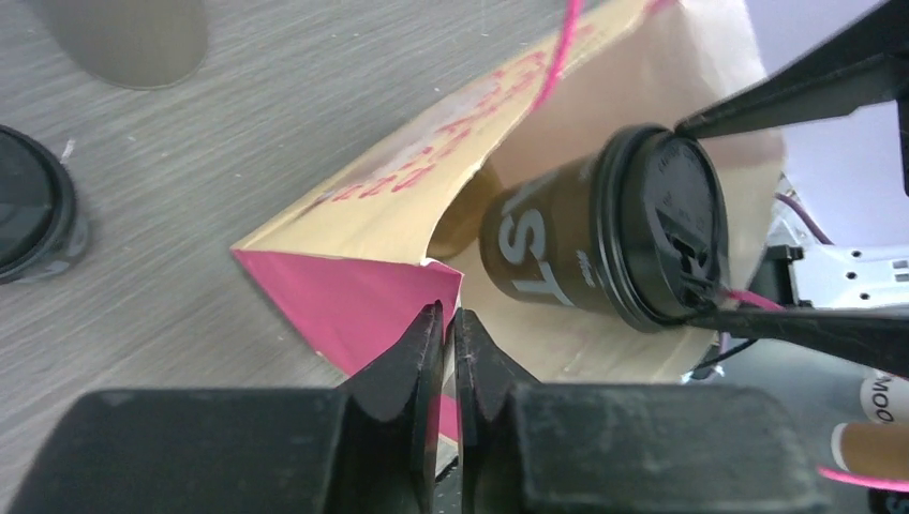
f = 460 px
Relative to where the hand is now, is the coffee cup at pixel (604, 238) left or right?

right

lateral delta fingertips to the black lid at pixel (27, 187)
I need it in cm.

left 21.9 centimeters

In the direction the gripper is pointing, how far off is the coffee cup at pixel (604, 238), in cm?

3.6 centimeters

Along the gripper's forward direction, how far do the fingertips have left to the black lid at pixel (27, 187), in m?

0.099 meters

